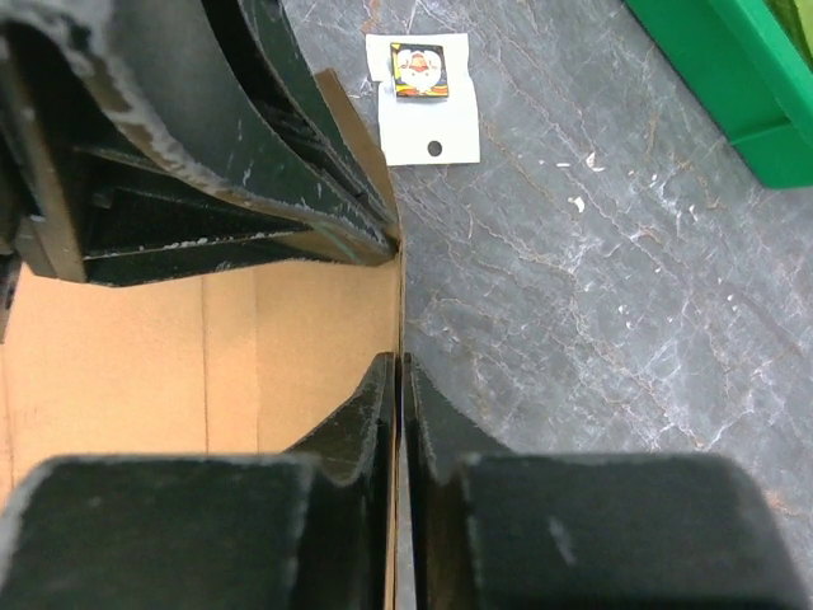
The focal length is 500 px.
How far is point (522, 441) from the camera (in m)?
0.27
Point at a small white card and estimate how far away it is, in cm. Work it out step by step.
Location: (424, 132)
Endpoints: (417, 36), (431, 163)
Span in pixels = √((431 − 417)² + (163 − 36)²) = 128 px
True span ≈ 6.3 cm
Distance = focal length × true span / span in pixels = 500 × 6.3 / 128 = 24.6 cm
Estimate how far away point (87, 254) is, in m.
0.10
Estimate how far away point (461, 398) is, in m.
0.26
